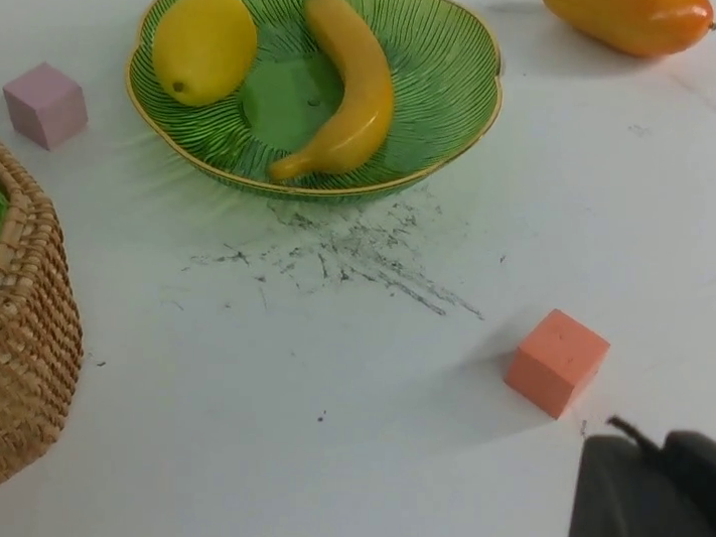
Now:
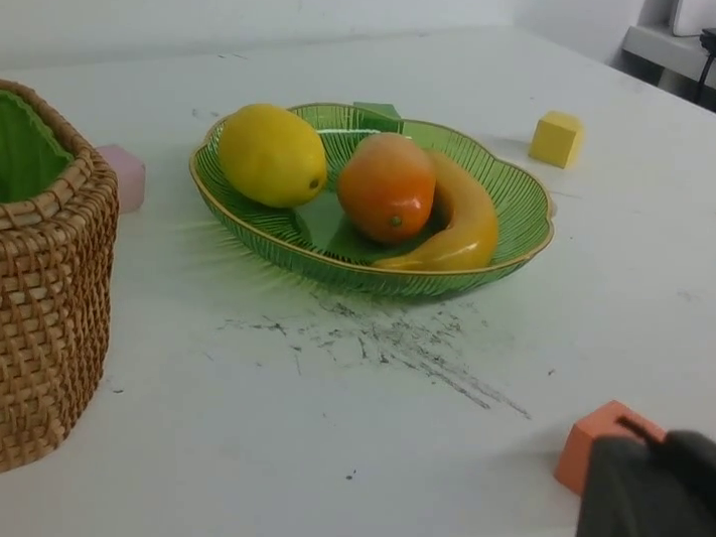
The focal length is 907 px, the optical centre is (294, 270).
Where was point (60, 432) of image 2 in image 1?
[56, 430]
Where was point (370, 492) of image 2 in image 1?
[339, 434]
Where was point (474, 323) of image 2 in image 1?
[429, 212]
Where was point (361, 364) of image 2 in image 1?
[322, 286]
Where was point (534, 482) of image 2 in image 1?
[487, 391]
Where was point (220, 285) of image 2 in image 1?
[178, 214]
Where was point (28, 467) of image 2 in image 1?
[34, 464]
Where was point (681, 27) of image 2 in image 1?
out of view
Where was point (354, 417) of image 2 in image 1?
[320, 352]
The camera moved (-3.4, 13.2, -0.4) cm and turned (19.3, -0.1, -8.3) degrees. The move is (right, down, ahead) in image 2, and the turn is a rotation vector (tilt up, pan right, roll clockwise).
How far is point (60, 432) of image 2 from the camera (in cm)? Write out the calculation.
Same point in image 1: (56, 430)
Lens distortion: small
Corrected for the turn = (56, 430) rotated by (-19.3, 0.1, 8.3) degrees = (-18, 734)
Shift in y = 734 - 432 = 302 px
Pixels from centre = 734 - 270 = 464 px
Depth = (focal length · move down - pixels from centre · move ahead) / shift = (907 · 13.2 - 464 · (-0.4)) / 302 = (11972.4 - (-185.6)) / 302 = 12158 / 302 = 40.3 cm
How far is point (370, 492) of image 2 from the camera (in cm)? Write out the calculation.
Same point in image 1: (339, 434)
Lens distortion: small
Corrected for the turn = (339, 434) rotated by (-19.3, 0.1, 8.3) degrees = (295, 789)
Shift in y = 789 - 492 = 297 px
Pixels from centre = 789 - 270 = 519 px
Depth = (focal length · move down - pixels from centre · move ahead) / shift = (907 · 13.2 - 519 · (-0.4)) / 297 = (11972.4 - (-207.6)) / 297 = 12180 / 297 = 41.0 cm
